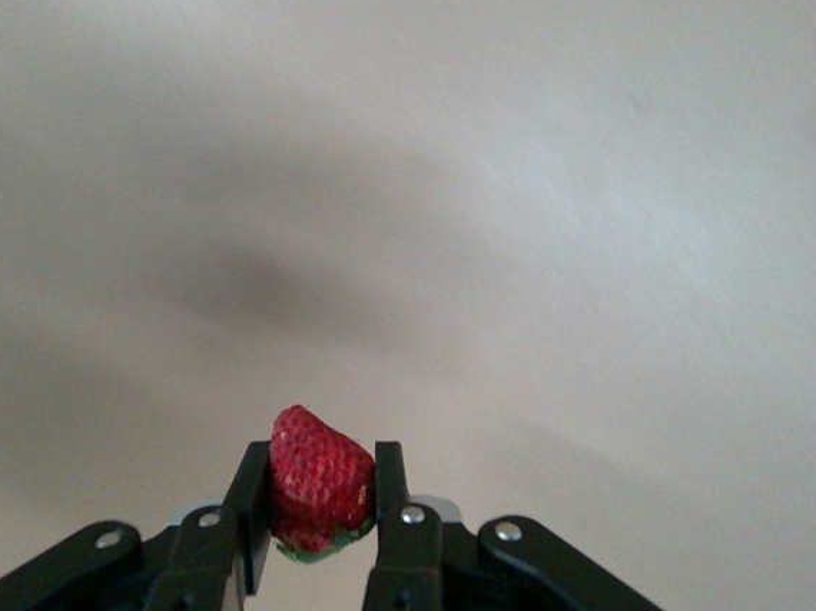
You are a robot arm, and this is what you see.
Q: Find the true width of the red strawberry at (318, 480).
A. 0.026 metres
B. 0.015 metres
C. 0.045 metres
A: A.
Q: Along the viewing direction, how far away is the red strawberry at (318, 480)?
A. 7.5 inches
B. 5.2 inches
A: B.
